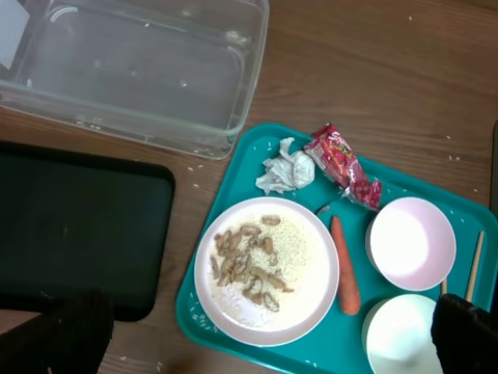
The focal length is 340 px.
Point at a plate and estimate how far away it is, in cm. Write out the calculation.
Location: (312, 296)
Opposite edges: (266, 197), (266, 345)
Span in pixels = 345 - 197 = 148 px
Real span ≈ 18.5 cm
Distance from the camera = focal length × real span / span in pixels = 340 × 18.5 / 148 = 42.5 cm
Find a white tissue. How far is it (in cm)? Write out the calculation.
Location: (289, 169)
Opposite edges: (264, 193), (304, 153)
Span in pixels = √((304 - 264)² + (193 - 153)²) = 57 px
Real span ≈ 7.5 cm
Distance from the camera = focal length × real span / span in pixels = 340 × 7.5 / 57 = 44.7 cm
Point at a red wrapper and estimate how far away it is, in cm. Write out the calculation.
Location: (329, 151)
Opposite edges: (314, 133), (379, 203)
Span in pixels = √((379 - 314)² + (203 - 133)²) = 96 px
Real span ≈ 13.0 cm
Distance from the camera = focal length × real span / span in pixels = 340 × 13.0 / 96 = 46.0 cm
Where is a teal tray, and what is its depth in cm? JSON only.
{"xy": [327, 352], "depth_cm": 44.3}
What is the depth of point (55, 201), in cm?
42.4
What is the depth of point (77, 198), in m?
0.428
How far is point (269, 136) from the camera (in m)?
0.479
